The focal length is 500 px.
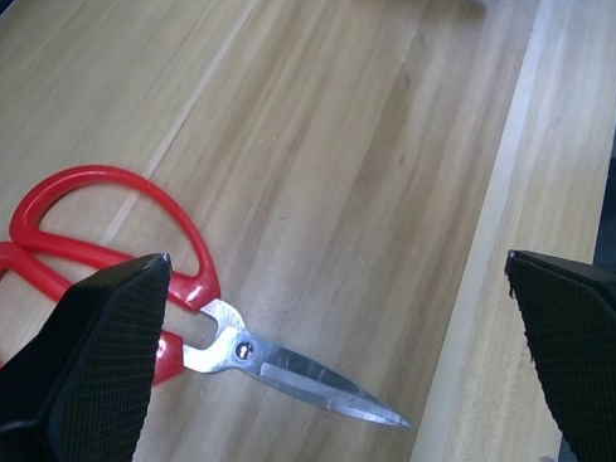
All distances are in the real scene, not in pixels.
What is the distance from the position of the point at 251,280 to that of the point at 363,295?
0.05 m

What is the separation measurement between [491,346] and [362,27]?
16.5cm

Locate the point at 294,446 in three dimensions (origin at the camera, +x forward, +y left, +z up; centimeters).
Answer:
(18.2, 0.5, -7.9)

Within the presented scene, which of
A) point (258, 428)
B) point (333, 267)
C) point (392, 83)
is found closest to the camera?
point (258, 428)

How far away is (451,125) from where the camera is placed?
9.36 inches

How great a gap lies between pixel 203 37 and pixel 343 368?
166mm

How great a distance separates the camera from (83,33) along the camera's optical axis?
8.98 inches

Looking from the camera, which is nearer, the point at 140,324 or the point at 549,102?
the point at 140,324

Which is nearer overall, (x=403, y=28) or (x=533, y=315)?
(x=533, y=315)

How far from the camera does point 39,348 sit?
6.7cm

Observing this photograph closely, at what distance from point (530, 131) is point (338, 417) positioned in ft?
0.54

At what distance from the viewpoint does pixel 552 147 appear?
241 millimetres

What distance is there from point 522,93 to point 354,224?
0.12 meters

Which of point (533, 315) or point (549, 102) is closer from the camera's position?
point (533, 315)

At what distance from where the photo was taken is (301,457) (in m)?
0.18

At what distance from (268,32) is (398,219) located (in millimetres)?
113

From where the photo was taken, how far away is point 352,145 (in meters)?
0.23

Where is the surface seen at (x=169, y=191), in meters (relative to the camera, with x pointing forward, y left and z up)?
(0.209, 0.058, 0.017)

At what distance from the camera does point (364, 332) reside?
199 mm

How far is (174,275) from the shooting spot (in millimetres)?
194

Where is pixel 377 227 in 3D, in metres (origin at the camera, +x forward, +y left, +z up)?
(0.215, -0.030, 0.002)

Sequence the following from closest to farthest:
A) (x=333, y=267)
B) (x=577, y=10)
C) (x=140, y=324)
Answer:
(x=140, y=324)
(x=333, y=267)
(x=577, y=10)

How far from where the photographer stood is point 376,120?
0.23 metres
